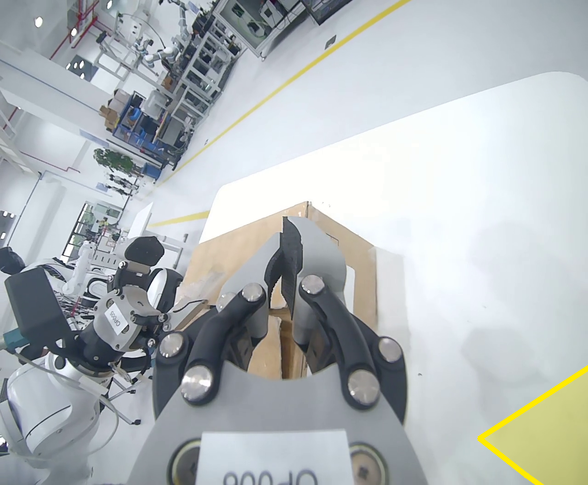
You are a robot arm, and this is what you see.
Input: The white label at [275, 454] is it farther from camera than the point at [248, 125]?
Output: no
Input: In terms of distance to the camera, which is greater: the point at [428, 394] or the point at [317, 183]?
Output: the point at [317, 183]
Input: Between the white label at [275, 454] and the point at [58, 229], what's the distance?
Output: about 7.71 metres
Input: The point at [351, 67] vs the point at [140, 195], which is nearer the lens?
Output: the point at [351, 67]
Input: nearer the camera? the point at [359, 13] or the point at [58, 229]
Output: the point at [359, 13]
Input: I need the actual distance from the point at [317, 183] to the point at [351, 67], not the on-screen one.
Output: about 1.63 metres
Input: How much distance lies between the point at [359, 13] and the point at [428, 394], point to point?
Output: about 2.61 metres
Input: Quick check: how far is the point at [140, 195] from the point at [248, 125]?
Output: about 4.75 metres
